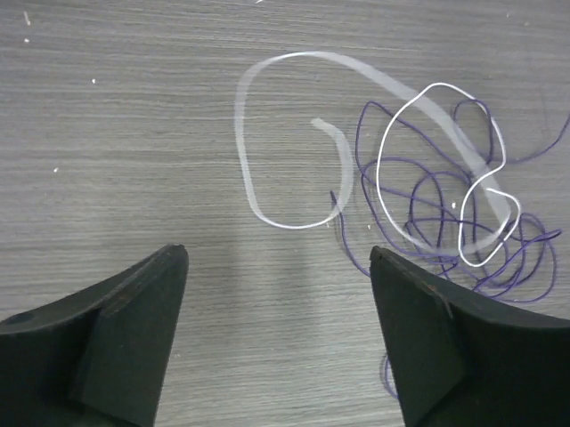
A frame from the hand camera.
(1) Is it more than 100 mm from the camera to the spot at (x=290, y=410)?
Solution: Yes
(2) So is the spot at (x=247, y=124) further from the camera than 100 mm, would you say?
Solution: Yes
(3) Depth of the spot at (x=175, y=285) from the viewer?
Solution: 135 mm
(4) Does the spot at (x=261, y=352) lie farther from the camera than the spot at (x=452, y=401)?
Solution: Yes
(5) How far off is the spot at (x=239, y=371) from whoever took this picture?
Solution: 249 mm
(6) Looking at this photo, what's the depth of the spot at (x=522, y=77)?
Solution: 330 mm
